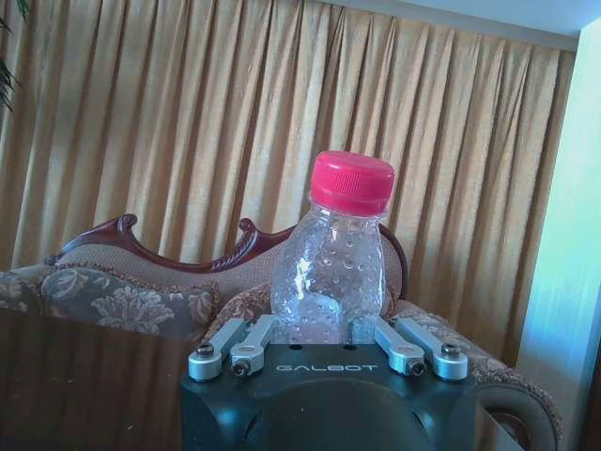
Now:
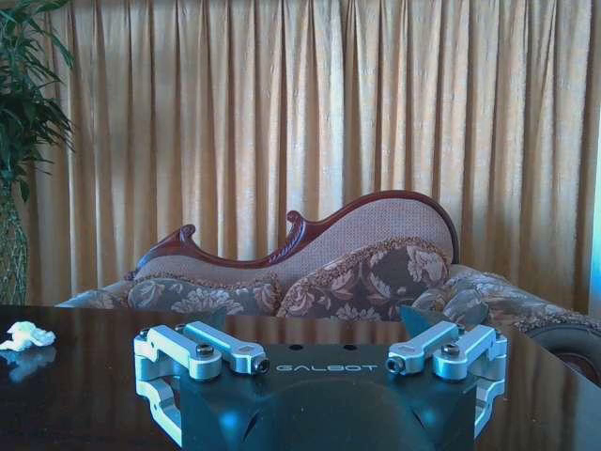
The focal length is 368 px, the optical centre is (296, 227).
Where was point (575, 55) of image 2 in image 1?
[536, 118]
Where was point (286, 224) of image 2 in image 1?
[237, 231]
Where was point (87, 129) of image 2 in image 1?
[33, 89]
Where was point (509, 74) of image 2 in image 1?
[477, 123]
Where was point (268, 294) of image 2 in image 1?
[204, 304]
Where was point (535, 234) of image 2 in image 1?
[478, 280]
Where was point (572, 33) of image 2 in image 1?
[536, 97]
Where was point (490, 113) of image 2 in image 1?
[455, 156]
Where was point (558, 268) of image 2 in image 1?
[494, 317]
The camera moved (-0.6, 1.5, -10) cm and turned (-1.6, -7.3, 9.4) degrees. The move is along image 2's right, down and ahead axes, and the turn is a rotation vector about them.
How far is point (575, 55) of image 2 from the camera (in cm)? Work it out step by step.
In image 1: (536, 118)
Lens distortion: small
Without the rotation = (536, 118) rotated by (1.6, 7.3, -9.4) degrees = (587, 49)
Disparity in x = 587 - 575 = 12 px
Pixels from centre = 587 - 296 = 291 px
Depth = (focal length * move right - pixels from centre * move ahead) / disparity = (368 * (-0.6) - 291 * (-10)) / 12 = (-220.8 - (-2910)) / 12 = 2689.2 / 12 = 224.1 cm
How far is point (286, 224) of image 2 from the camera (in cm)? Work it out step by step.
In image 1: (237, 231)
Lens distortion: small
Without the rotation = (237, 231) rotated by (1.6, 7.3, -9.4) degrees = (285, 226)
Disparity in y = 226 - 224 = 2 px, too small to triangulate
Estimated depth ≈ 236.9 cm
